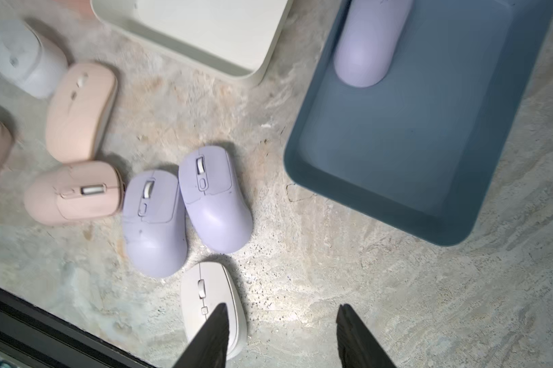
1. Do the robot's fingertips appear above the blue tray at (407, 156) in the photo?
No.
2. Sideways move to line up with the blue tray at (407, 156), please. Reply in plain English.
Measured sideways from the fingers, the position of the blue tray at (407, 156) is 13.9 centimeters right.
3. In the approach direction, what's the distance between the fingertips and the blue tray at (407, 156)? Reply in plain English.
Projected onto the approach axis, the distance from the fingertips to the blue tray at (407, 156) comes to 17.9 centimeters.
